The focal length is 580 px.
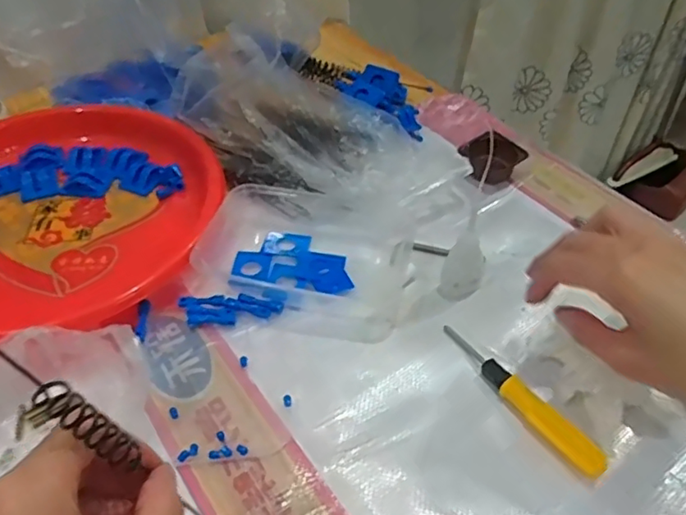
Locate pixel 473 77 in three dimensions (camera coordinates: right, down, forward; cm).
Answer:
(28.0, -38.5, 124.9)

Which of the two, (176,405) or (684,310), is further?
(176,405)

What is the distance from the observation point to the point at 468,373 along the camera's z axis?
0.430 m

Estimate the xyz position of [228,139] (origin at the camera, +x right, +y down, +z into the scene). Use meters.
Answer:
(-0.111, -0.114, 0.567)

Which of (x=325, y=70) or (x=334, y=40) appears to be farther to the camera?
(x=334, y=40)

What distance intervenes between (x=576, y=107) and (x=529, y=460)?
1.272 metres

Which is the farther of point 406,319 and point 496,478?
point 406,319

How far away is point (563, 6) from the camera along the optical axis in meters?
1.238

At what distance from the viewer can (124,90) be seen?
0.647m

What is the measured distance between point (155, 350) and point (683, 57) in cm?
162.7

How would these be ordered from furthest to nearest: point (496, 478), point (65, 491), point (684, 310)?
point (496, 478), point (684, 310), point (65, 491)

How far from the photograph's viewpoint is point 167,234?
53.1 centimetres

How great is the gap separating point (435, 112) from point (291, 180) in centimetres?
21.4

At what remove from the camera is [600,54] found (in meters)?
1.397

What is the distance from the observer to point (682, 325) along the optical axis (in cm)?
29.0

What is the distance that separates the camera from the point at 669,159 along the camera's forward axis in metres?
1.686

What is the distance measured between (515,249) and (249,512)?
312 mm

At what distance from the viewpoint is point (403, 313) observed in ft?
1.523

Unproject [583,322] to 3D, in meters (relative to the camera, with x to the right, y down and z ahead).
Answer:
(0.143, 0.039, 0.348)

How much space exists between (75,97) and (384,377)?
46.9cm

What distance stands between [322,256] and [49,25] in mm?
417

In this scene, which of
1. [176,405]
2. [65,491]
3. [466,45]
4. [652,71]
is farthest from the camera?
[652,71]

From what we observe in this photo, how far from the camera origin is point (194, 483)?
37.7 cm
